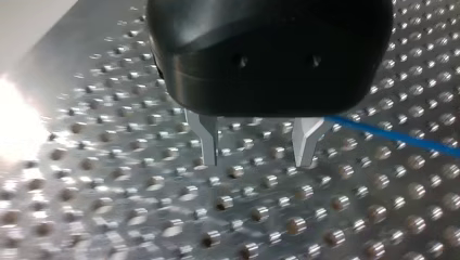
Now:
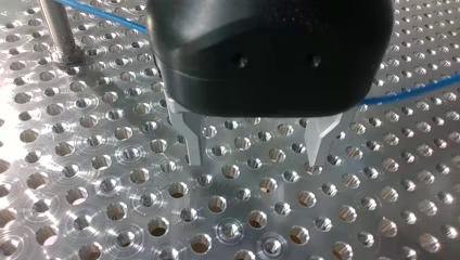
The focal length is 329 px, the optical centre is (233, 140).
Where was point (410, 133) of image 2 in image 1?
out of view
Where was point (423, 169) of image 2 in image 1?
out of view
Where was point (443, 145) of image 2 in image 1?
out of view
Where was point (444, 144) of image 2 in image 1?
out of view
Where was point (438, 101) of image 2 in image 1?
out of view
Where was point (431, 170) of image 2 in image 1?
out of view
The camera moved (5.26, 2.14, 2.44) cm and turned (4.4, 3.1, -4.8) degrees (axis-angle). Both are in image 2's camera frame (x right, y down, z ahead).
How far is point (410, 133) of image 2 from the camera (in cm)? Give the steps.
In image 1: out of view, so can't triangulate
Depth ≈ 20.3 cm
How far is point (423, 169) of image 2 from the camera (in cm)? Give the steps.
In image 1: out of view, so can't triangulate
Depth ≈ 18.5 cm
